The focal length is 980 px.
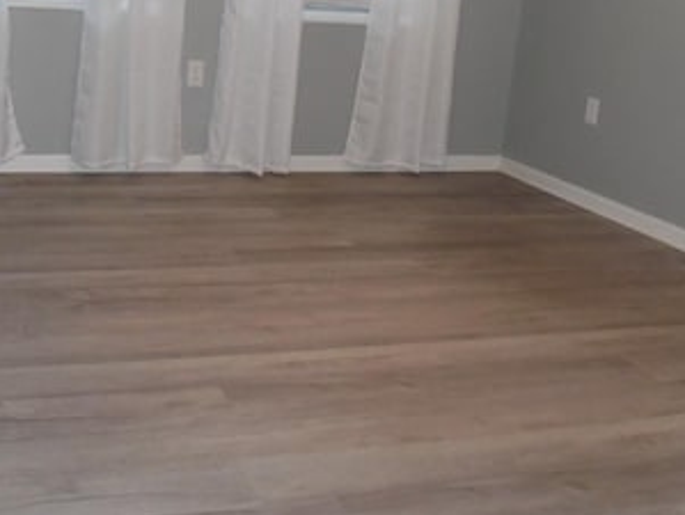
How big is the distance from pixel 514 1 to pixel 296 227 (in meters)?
1.88

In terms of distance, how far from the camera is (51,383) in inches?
90.0

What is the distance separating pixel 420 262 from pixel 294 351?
1.01 meters

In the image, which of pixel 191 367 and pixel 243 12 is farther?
pixel 243 12

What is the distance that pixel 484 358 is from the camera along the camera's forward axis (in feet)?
9.06

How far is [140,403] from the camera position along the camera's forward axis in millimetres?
2246

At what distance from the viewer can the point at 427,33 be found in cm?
452

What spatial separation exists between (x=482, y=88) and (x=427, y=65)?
0.48m

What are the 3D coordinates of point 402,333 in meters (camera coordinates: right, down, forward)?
(0.16, 0.21, 2.87)

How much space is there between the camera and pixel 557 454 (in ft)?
7.48

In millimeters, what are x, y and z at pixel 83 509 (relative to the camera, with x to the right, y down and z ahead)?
(-480, 465, 1821)

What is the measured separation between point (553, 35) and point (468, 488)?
3.12m

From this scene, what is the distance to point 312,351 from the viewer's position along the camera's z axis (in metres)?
2.66

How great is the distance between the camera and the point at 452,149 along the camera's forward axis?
5.00 metres

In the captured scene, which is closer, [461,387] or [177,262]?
[461,387]

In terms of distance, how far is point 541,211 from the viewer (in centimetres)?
442

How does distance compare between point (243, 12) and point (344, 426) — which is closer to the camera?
point (344, 426)

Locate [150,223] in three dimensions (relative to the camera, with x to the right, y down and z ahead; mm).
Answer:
(-720, -127, 3623)

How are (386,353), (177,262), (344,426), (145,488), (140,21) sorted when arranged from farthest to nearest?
(140,21), (177,262), (386,353), (344,426), (145,488)

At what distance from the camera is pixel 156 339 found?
261 cm

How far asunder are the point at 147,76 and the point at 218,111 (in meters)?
0.39

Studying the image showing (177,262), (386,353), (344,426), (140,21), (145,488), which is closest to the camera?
(145,488)

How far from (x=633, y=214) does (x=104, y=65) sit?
2311 mm
